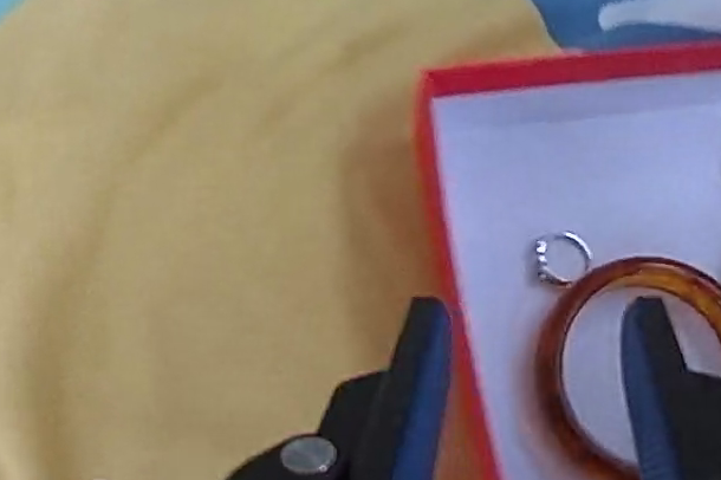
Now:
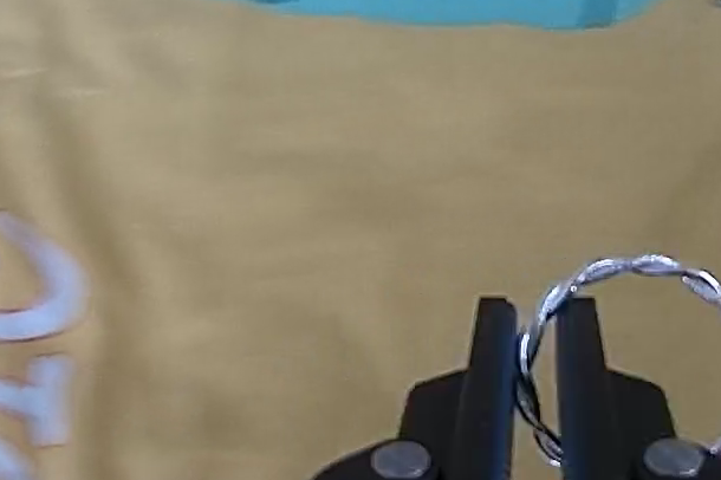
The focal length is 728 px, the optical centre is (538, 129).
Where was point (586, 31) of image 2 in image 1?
out of view
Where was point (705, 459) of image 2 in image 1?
on the gripper
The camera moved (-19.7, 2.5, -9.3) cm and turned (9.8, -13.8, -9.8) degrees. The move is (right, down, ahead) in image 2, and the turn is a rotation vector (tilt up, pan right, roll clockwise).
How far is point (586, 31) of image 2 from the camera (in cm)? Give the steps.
Match in image 1: out of view, so can't triangulate
Depth by eye ≈ 36.6 cm
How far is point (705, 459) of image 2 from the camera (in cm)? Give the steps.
Match in image 1: it moves with the camera, so can't triangulate
Depth by eye ≈ 7.8 cm
